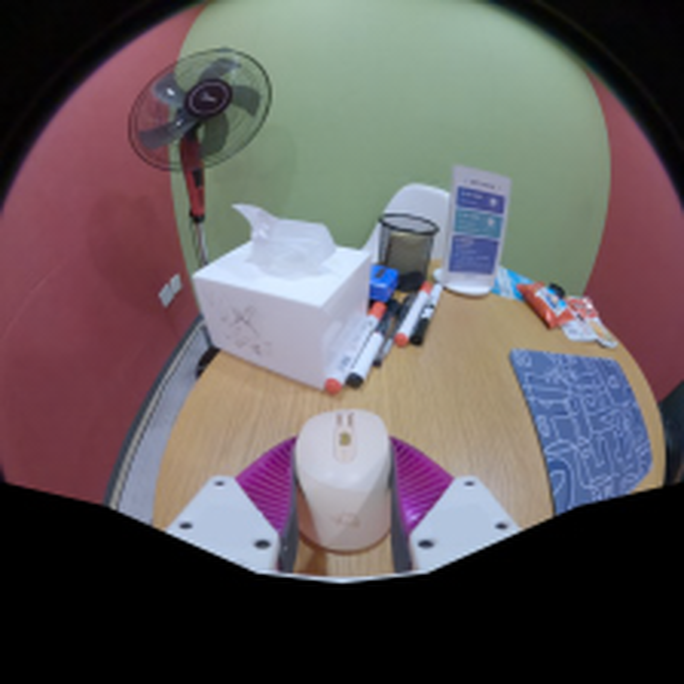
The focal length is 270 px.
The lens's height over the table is 197 millimeters.
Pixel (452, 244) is 78 millimeters above the table.
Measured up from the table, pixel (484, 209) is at 141 millimeters.
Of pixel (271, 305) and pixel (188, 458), pixel (188, 458) is lower.
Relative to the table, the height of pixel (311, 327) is 73 millimeters.
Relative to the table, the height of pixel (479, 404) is 0 millimeters.
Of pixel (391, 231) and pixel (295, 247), pixel (295, 247) is higher.
